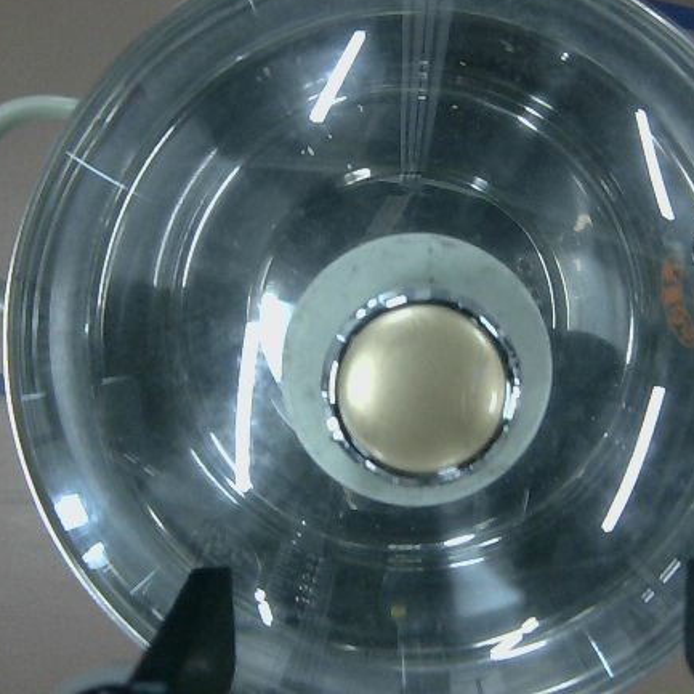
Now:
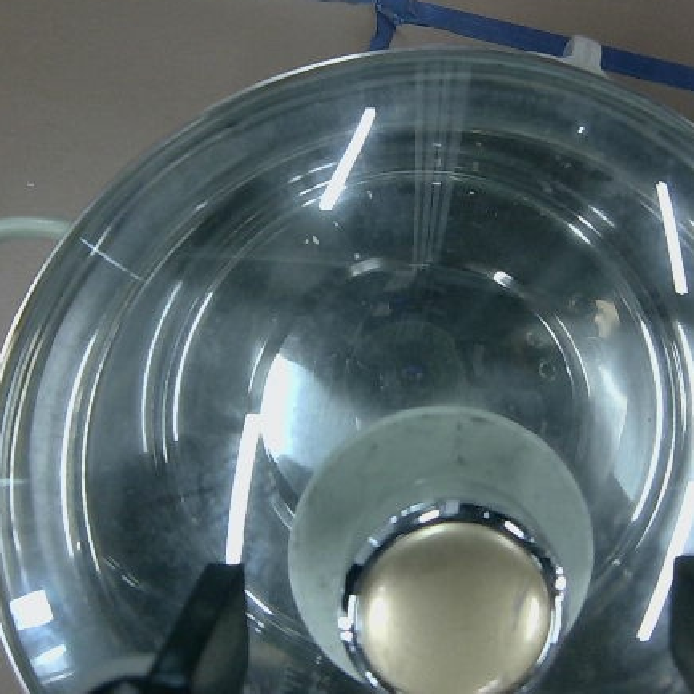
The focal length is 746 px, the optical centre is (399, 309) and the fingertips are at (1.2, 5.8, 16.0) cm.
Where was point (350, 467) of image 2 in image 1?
[334, 286]
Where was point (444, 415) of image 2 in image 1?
[417, 240]
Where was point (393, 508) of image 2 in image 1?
[370, 297]
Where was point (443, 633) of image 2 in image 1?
[412, 399]
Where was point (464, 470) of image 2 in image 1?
[434, 284]
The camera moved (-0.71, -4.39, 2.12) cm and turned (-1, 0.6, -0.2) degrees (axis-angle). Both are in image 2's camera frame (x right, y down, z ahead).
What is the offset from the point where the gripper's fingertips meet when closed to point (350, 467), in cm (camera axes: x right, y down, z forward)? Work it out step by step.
Match in image 1: (334, 286)
Lens distortion: small
With the camera's turn undone = (334, 286) rotated by (1, -0.6, 0.2) degrees = (326, 273)
Shift in y = 273 - 467 = -194 px
Pixels from centre = 273 - 309 = -36 px
Depth = (focal length × move down - pixels from centre × move ahead) / shift = (746 × (-4.39) - (-36) × 2.12) / (-194) = (-3274.94 - (-76.32)) / (-194) = -3198.62 / (-194) = 16.5 cm
Right of the camera = (x - centre x) × depth / focal length = (350 - 399) × 16.5 / 746 = -1.1 cm
Down from the camera = (y - centre y) × depth / focal length = (467 - 309) × 16.5 / 746 = 3.5 cm
Offset = (right, down, depth) - fingertips = (-1.1, 3.5, 16.5) - (1.2, 5.8, 16.0) = (-2.3, -2.3, 0.5) cm
Between the fingers? no
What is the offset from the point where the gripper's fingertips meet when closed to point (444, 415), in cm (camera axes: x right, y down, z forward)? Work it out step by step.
Match in image 1: (417, 240)
Lens distortion: small
With the camera's turn undone = (417, 240) rotated by (1, -0.6, 0.2) degrees = (409, 227)
Shift in y = 227 - 415 = -188 px
Pixels from centre = 227 - 309 = -82 px
Depth = (focal length × move down - pixels from centre × move ahead) / shift = (746 × (-4.39) - (-82) × 2.12) / (-188) = (-3274.94 - (-173.84)) / (-188) = -3101.1 / (-188) = 16.5 cm
Right of the camera = (x - centre x) × depth / focal length = (444 - 399) × 16.5 / 746 = 1.0 cm
Down from the camera = (y - centre y) × depth / focal length = (415 - 309) × 16.5 / 746 = 2.3 cm
Offset = (right, down, depth) - fingertips = (1.0, 2.3, 16.5) - (1.2, 5.8, 16.0) = (-0.2, -3.5, 0.5) cm
Between the fingers? no
